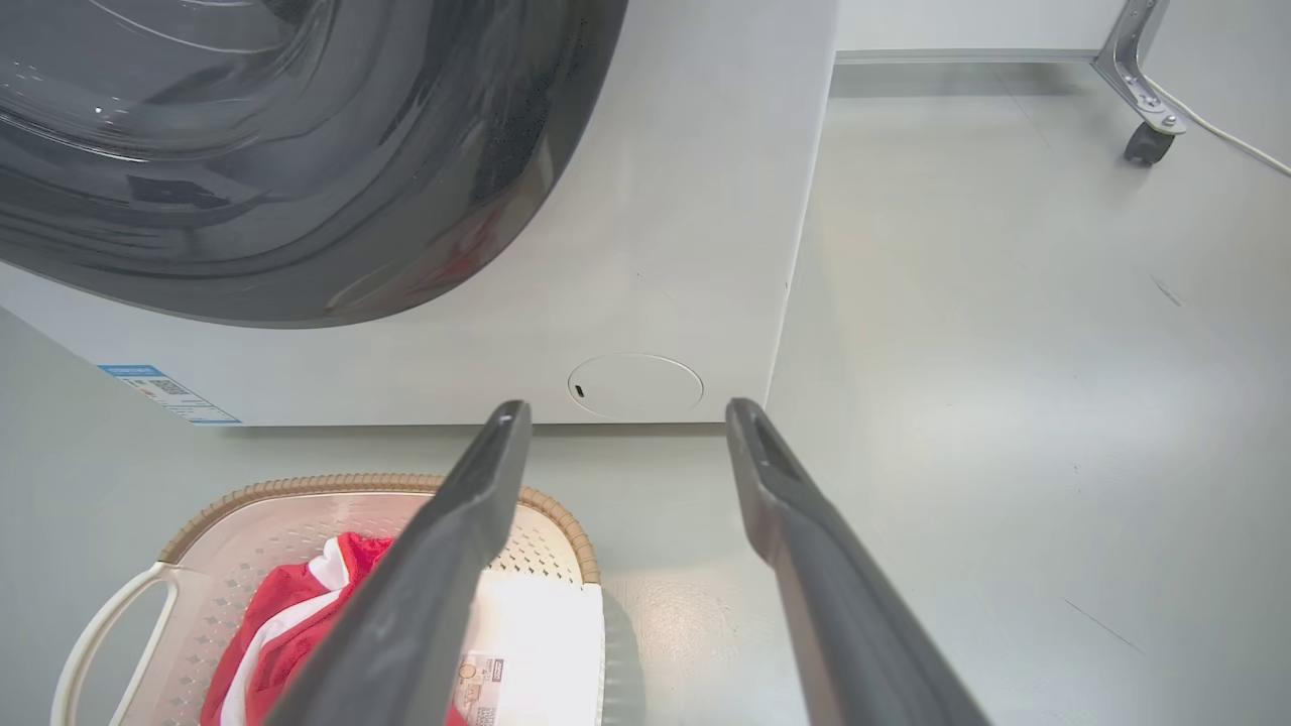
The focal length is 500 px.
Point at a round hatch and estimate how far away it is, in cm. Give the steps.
Position in the image: (634, 385)
Edges: (568, 387), (703, 387)
Size in the image = 703 - 568 = 135 px
Physical size: about 11.8 cm
Distance from the camera = focal length * physical size / size in the image = 500 * 11.8 / 135 = 43.7 cm
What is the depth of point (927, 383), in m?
0.51
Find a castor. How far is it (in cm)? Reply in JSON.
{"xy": [1149, 143], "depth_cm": 65.2}
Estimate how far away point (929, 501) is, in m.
0.44
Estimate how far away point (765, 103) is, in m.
0.24
